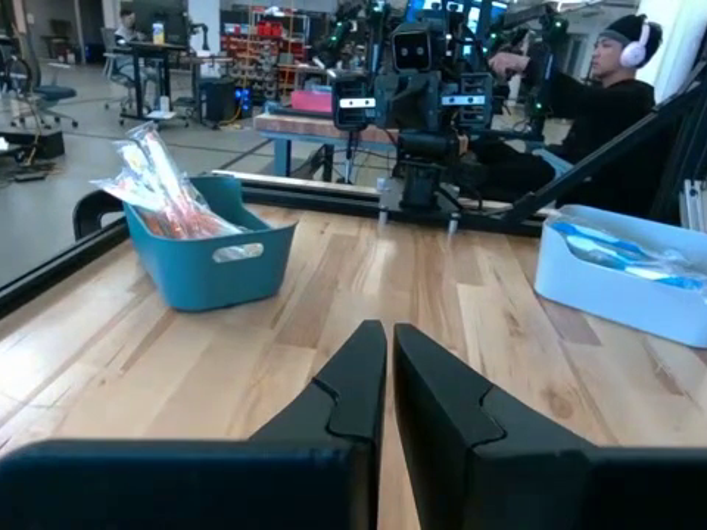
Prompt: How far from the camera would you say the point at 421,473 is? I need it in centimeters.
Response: about 8.0 centimeters

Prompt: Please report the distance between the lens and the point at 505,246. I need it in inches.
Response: about 27.5 inches

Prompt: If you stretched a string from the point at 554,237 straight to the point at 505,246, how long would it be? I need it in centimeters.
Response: about 18.2 centimeters

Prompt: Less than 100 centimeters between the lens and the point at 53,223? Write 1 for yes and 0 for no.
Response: 0

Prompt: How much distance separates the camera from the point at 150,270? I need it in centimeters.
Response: about 47.6 centimeters

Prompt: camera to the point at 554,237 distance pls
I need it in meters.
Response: about 0.516 meters

